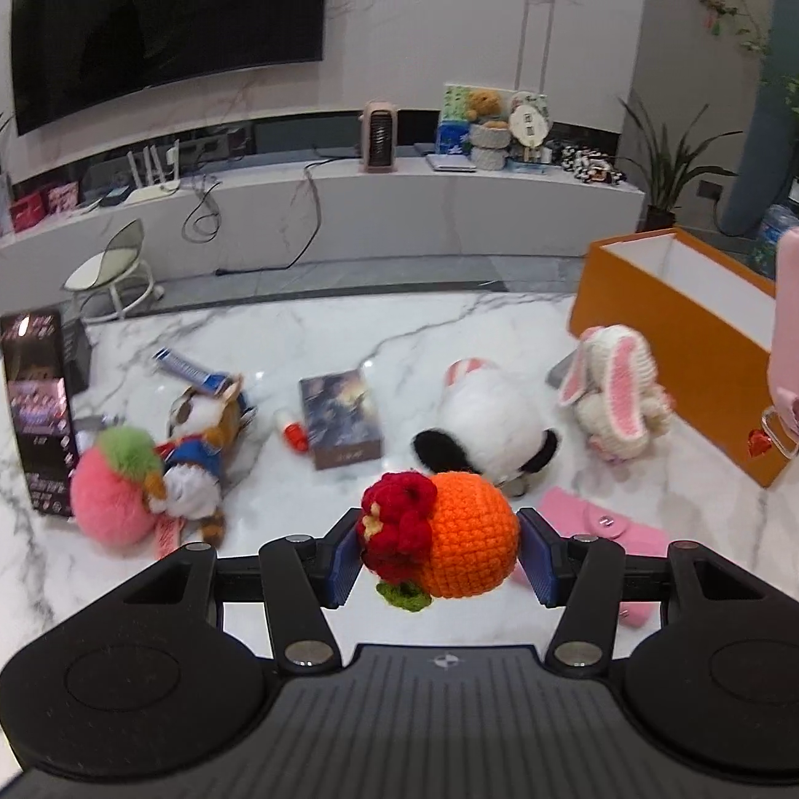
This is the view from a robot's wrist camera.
Ignore everything else; how wide is the crocheted orange toy? Roughly is fine.

It's about 44 mm across.

I'd like to know which is nearer the camera: the crocheted orange toy or the pink pompom.

The crocheted orange toy, by the look of it.

what is distance of the pink card wallet to the camera
Roughly is fine.

Looks like 319 mm.

